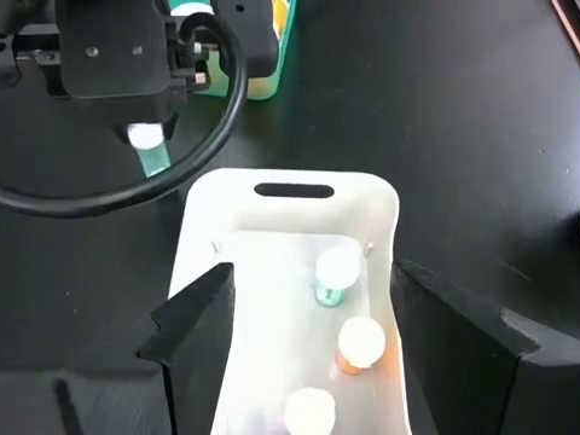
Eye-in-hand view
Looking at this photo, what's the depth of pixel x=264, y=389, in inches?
Looks like 10.6 in.
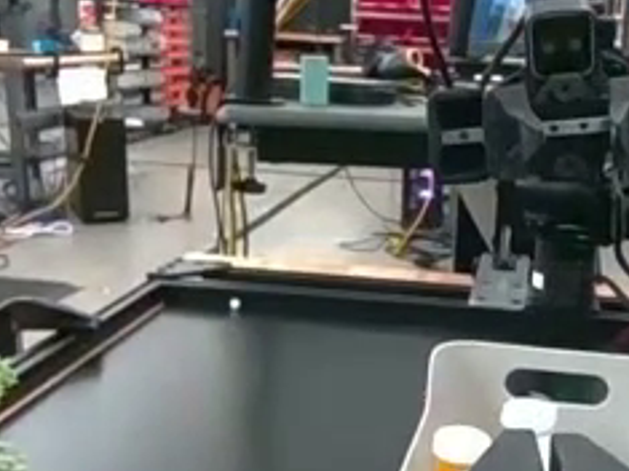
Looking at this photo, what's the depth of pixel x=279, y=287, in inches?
Looks like 24.4 in.
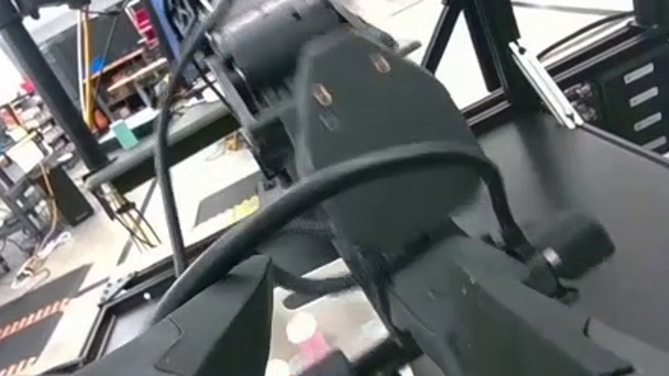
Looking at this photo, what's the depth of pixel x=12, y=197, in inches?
Looks like 155.3 in.
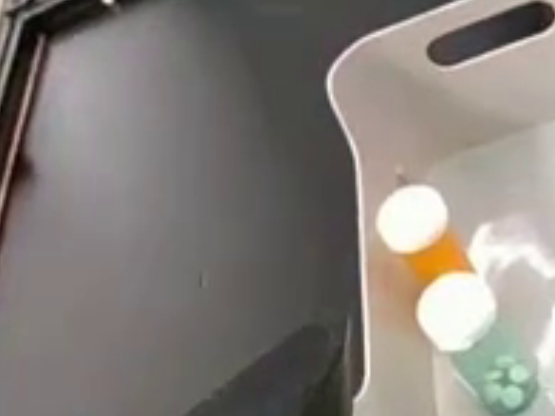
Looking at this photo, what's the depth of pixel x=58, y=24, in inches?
Looks like 28.4 in.
